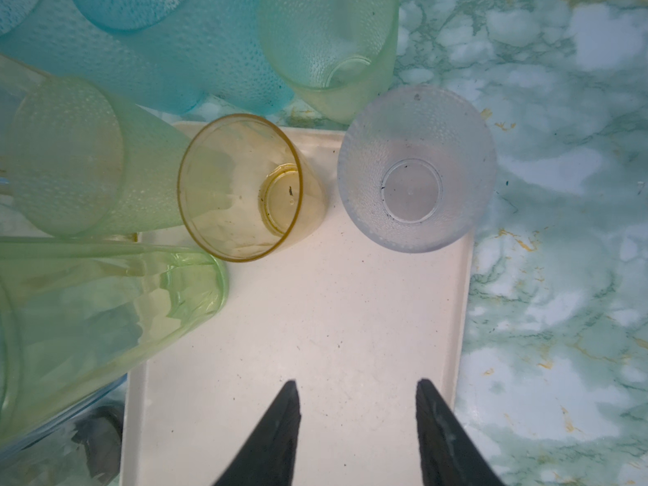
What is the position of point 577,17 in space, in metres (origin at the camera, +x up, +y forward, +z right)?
(0.145, 0.167, 0.173)

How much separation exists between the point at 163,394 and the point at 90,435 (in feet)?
0.207

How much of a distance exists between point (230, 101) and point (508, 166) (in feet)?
0.658

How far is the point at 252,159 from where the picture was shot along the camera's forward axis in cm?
19.6

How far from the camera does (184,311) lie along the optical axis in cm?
20.2

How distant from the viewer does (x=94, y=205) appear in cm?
15.1

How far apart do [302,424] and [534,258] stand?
8.46 inches

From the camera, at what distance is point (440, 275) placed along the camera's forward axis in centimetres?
19.6

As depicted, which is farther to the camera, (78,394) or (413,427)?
(413,427)

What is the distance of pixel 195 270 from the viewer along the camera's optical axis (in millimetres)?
216

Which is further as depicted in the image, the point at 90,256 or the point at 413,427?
the point at 413,427

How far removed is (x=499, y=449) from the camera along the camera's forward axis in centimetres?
19.1

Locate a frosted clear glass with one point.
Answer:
(415,168)

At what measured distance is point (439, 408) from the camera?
0.247 feet

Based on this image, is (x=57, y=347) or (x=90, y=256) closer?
(x=57, y=347)

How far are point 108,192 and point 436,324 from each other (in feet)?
0.691

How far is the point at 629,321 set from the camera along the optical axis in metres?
0.165

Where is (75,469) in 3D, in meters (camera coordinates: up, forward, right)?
(-0.171, 0.253, -0.198)
